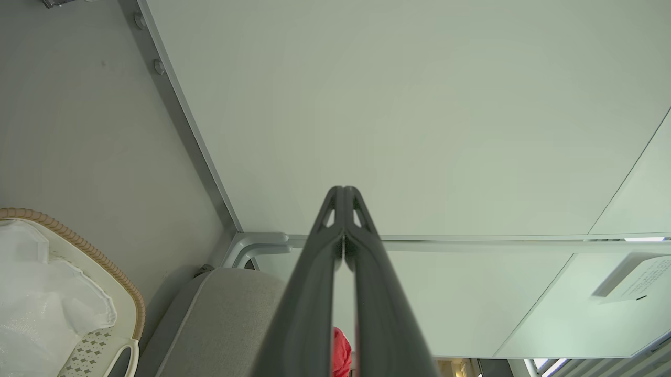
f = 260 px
Input: Tell me: point <209, 141> or point <197, 57>, which is nearer the camera?
Output: Point <197, 57>.
Input: What distance is point <170, 358> from the camera at? Report lengths in cm. Roughly is fine.
Output: 56 centimetres.
Input: So which is further, point <496, 148> or point <364, 48>?
Output: Point <496, 148>.
Input: I want to know how far point <341, 178> is from the camera. Report lengths in cm. Roughly is fine.
Output: 74 centimetres.
Input: Say whether point <585, 61> is located less than 24 centimetres from the camera that shot this. (yes/no)
Output: No.
Input: Say how far point <197, 57> is from point <341, 178>. Report lengths in cm. Roughly is fine.
Output: 46 centimetres.
